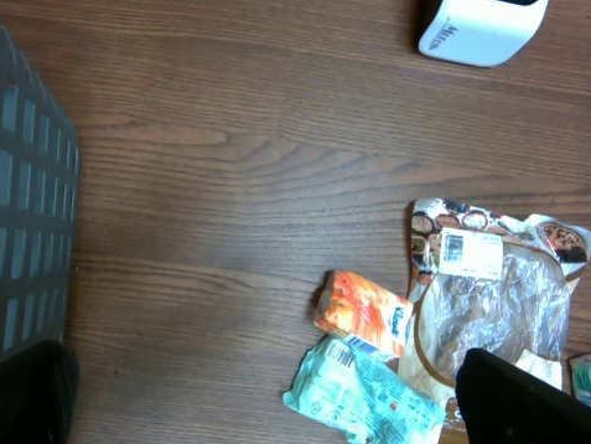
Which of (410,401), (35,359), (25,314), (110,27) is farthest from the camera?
(110,27)

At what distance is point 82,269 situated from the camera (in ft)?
1.094

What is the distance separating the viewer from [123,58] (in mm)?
353

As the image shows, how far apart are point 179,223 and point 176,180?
1.53 inches

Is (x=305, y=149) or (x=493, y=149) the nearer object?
(x=305, y=149)

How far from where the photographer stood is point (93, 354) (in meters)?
0.330

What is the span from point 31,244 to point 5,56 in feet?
0.357

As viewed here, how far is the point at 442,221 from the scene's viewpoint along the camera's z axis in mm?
362

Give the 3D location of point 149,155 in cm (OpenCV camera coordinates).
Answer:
(-13.1, -5.9, 35.0)

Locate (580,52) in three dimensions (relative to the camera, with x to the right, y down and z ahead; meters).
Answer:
(0.289, -0.172, 0.430)

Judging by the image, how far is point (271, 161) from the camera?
1.209 ft

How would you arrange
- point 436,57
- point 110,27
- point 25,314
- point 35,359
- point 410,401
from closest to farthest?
point 35,359 < point 25,314 < point 410,401 < point 110,27 < point 436,57

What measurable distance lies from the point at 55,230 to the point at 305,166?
214 millimetres

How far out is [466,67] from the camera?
16.05 inches

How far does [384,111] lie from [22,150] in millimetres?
303

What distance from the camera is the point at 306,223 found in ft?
1.212

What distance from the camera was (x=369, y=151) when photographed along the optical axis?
0.385m

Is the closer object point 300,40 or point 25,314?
point 25,314

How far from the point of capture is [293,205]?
14.51 inches

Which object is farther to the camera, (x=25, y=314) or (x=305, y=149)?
(x=305, y=149)

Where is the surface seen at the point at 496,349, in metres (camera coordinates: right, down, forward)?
(0.165, 0.105, 0.344)

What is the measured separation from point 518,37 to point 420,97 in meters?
0.090

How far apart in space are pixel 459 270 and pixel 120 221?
0.972ft
